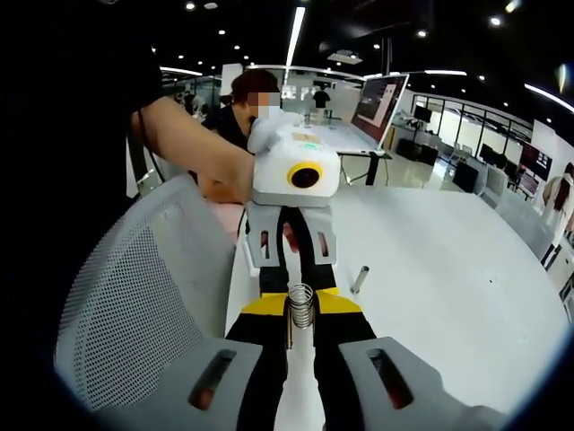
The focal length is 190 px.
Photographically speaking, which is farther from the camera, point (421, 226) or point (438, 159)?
point (438, 159)

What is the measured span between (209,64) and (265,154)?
19.901 ft

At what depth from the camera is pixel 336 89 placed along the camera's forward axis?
14.859 ft

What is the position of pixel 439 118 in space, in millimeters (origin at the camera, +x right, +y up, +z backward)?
(4324, 2831, -3944)

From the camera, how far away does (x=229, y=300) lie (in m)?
0.255

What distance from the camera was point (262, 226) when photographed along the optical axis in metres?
0.165

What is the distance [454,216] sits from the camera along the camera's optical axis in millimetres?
514

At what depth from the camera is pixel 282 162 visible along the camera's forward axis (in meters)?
0.141

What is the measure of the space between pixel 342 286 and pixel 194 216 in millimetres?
263

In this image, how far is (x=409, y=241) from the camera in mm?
394

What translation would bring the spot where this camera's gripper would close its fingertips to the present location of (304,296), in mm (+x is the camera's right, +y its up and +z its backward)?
(2, 7, 11)

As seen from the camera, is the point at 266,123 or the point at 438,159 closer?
the point at 266,123

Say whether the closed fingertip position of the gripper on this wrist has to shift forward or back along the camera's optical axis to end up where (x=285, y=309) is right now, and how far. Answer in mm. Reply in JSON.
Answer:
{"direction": "back", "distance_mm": 33}

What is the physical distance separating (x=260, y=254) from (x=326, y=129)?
0.644 m

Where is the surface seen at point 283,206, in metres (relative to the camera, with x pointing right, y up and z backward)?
(-0.010, 0.005, -0.180)

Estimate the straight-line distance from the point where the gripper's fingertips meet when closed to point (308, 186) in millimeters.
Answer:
90

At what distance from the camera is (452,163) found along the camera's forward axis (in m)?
3.581

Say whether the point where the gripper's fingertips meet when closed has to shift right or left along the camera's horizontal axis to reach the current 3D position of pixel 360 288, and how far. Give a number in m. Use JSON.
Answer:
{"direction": "right", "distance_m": 0.106}

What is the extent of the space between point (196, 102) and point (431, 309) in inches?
224.00

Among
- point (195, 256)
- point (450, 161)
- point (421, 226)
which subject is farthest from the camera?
point (450, 161)

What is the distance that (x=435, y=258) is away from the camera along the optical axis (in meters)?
0.346

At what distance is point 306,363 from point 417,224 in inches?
18.05

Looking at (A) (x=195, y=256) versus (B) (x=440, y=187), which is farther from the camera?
(B) (x=440, y=187)

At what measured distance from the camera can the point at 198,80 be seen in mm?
4020

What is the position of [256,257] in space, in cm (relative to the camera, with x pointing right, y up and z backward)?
(-3.2, -3.7, -15.1)

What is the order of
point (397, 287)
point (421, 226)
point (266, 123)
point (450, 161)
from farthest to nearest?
point (450, 161) > point (421, 226) > point (397, 287) > point (266, 123)

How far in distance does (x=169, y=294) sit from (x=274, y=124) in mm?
225
